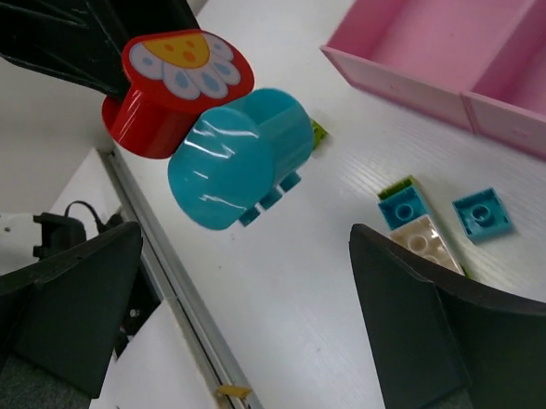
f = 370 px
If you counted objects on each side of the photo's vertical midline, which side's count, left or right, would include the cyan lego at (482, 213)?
Right.
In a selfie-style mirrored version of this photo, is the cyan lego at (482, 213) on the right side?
No.
